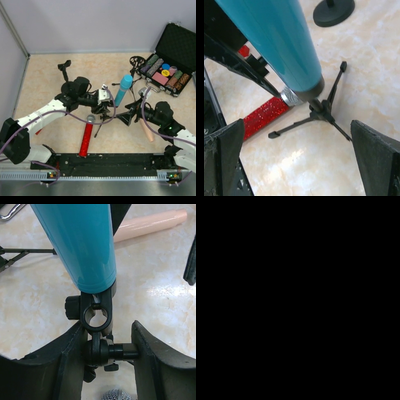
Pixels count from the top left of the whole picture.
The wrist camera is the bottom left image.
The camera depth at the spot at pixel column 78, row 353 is 103 mm.
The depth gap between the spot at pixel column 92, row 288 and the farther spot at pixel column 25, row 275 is 232 mm.
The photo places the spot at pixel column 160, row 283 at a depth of 311 mm.
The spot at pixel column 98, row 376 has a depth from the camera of 286 mm.
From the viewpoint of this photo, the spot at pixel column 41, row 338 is 314 mm away.
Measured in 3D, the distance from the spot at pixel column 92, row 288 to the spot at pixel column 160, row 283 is 227 mm.
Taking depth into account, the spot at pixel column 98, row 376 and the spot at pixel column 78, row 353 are 205 mm apart.
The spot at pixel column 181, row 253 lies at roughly 320 mm from the camera.
